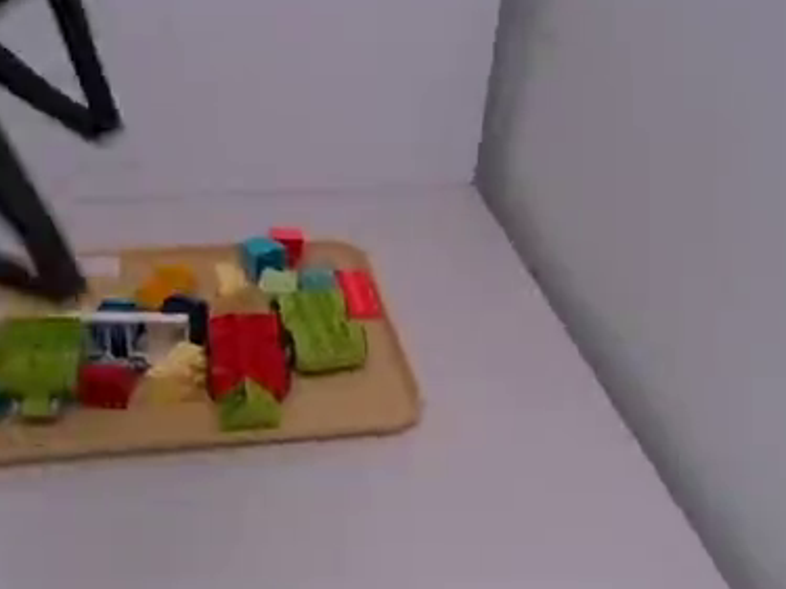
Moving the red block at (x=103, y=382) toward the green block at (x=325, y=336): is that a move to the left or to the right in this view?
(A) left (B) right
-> (B) right
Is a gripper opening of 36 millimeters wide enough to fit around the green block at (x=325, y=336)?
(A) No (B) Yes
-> (A) No
